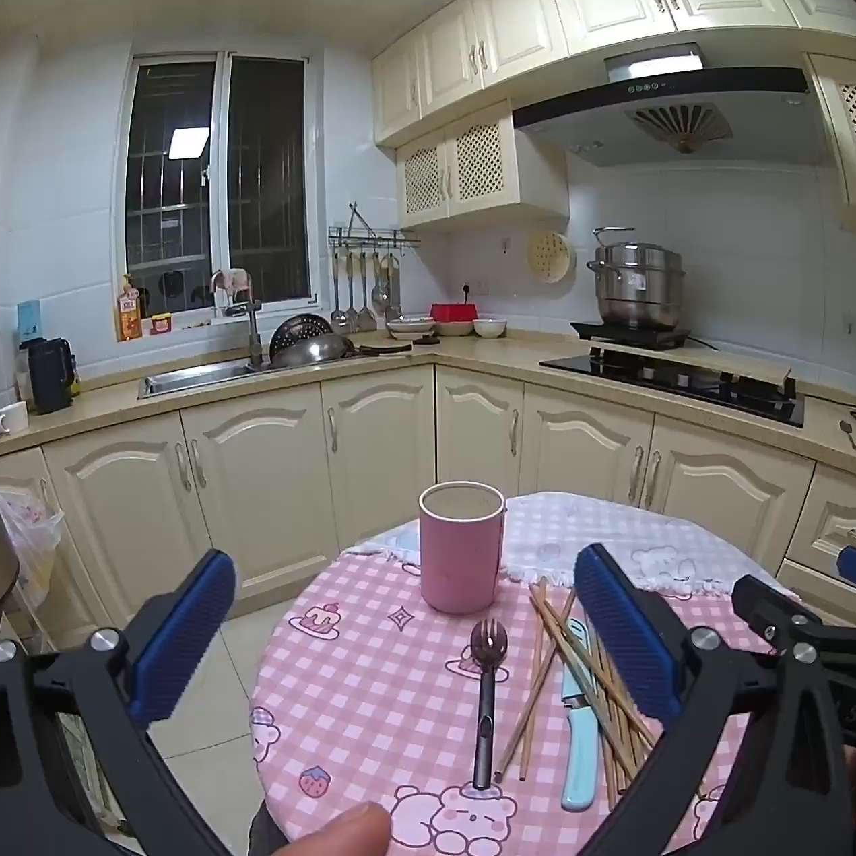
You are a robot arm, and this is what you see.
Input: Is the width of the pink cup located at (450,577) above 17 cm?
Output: nope
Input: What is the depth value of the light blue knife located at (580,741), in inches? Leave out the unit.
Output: 8.6
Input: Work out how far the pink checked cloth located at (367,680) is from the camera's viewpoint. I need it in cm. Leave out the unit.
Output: 30.0
